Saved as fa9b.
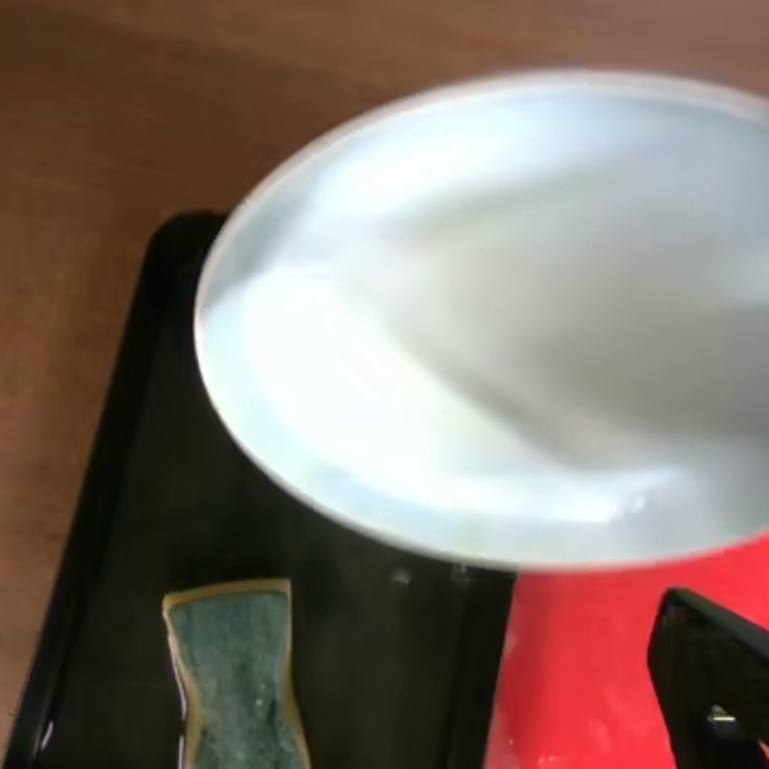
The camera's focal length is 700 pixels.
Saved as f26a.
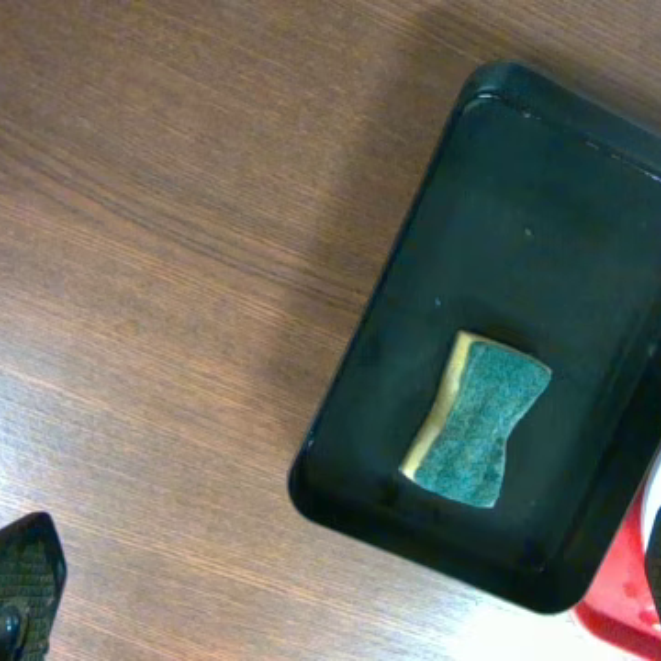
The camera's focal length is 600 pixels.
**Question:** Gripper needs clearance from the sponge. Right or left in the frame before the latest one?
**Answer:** right

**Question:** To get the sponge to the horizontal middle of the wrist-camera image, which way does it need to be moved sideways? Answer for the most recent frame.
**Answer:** left

